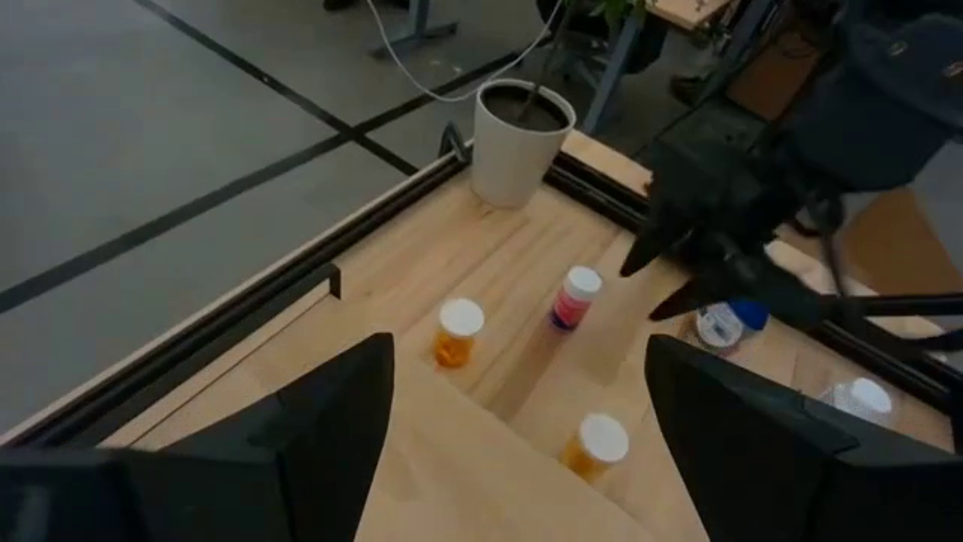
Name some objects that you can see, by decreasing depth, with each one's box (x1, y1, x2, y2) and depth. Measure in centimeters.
white plant pot: [471, 80, 576, 208], 64.6 cm
clear bottle with white cap: [549, 266, 602, 331], 54.6 cm
clear bottle with white cap: [822, 378, 894, 428], 50.0 cm

